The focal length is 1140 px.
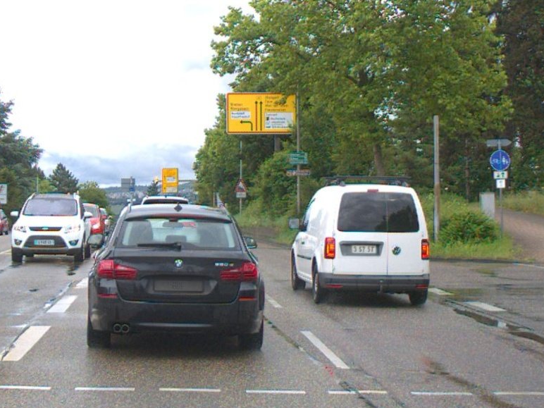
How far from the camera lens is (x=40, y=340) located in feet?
40.3

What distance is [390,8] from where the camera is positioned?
45354mm

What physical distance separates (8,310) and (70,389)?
675 centimetres

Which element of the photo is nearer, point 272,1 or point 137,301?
point 137,301

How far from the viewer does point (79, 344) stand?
1195 centimetres

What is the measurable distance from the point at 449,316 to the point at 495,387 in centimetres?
605

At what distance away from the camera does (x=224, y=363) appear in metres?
10.8

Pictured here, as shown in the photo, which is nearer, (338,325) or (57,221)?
(338,325)

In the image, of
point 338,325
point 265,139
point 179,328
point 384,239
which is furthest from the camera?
point 265,139

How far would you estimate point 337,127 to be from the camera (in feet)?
177

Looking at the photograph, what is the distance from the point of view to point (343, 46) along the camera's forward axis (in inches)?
1730

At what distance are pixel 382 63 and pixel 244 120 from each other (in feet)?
61.5

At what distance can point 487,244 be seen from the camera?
34.6 m

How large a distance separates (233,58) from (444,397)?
3771 centimetres

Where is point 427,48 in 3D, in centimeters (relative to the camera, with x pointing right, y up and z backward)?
(552, 529, -4108)

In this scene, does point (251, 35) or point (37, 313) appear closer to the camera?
point (37, 313)

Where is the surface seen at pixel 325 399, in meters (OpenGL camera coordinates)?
(0.42, -1.47, -9.04)

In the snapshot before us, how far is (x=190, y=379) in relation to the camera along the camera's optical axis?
986 cm

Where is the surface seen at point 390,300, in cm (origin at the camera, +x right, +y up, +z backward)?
(189, -147, -1843)

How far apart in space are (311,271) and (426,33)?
23624 mm

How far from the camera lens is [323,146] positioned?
2077 inches

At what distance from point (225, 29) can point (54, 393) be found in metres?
38.5

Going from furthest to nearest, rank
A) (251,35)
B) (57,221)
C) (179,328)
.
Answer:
(251,35)
(57,221)
(179,328)
